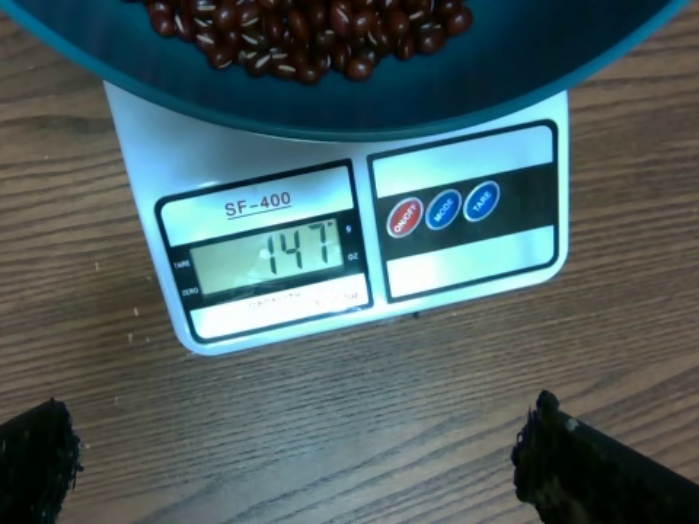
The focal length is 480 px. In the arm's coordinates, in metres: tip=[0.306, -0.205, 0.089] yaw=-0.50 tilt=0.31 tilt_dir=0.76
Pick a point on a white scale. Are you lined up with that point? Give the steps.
White scale: at (316, 237)
Where the gripper would land: (285, 316)
Error right in the picture: about 0.011 m
Error up in the picture: about 0.030 m
Picture right, in the arm's axes = (cos(yaw), sin(yaw)) = (cos(-0.50), sin(-0.50)) = (0.878, -0.479)
Picture up, in the arm's axes = (-sin(yaw), cos(yaw)) = (0.479, 0.878)
Move = error right * picture right + error up * picture up = 0.011 * (0.878, -0.479) + 0.030 * (0.479, 0.878) = (0.024, 0.021) m
New position = tip + move = (0.306, -0.205) + (0.024, 0.021) = (0.330, -0.184) m
Distance to move = sqrt(0.024^2 + 0.021^2) = 0.032 m
Lined up (within 0.02 m)? 0.032 >= 0.02, so no
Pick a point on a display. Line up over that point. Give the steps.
Display: at (281, 253)
Where the gripper would land: (285, 316)
Error right in the picture: about -0.002 m
Error up in the picture: about 0.024 m
Picture right, in the arm's axes = (cos(yaw), sin(yaw)) = (cos(-0.50), sin(-0.50)) = (0.878, -0.479)
Picture up, in the arm's axes = (-sin(yaw), cos(yaw)) = (0.479, 0.878)
Move = error right * picture right + error up * picture up = -0.002 * (0.878, -0.479) + 0.024 * (0.479, 0.878) = (0.010, 0.022) m
New position = tip + move = (0.306, -0.205) + (0.010, 0.022) = (0.316, -0.183) m
Distance to move = sqrt(0.010^2 + 0.022^2) = 0.024 m
Lined up already (within 0.02 m)? 0.024 >= 0.02, so no
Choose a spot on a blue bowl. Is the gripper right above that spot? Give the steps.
Blue bowl: at (536, 44)
Where the gripper would land: (285, 316)
Error right in the picture: about 0.053 m
Error up in the picture: about 0.080 m
Picture right, in the arm's axes = (cos(yaw), sin(yaw)) = (cos(-0.50), sin(-0.50)) = (0.878, -0.479)
Picture up, in the arm's axes = (-sin(yaw), cos(yaw)) = (0.479, 0.878)
Move = error right * picture right + error up * picture up = 0.053 * (0.878, -0.479) + 0.080 * (0.479, 0.878) = (0.085, 0.045) m
New position = tip + move = (0.306, -0.205) + (0.085, 0.045) = (0.391, -0.160) m
Distance to move = sqrt(0.085^2 + 0.045^2) = 0.096 m
Lined up (within 0.02 m)? 0.096 >= 0.02, so no
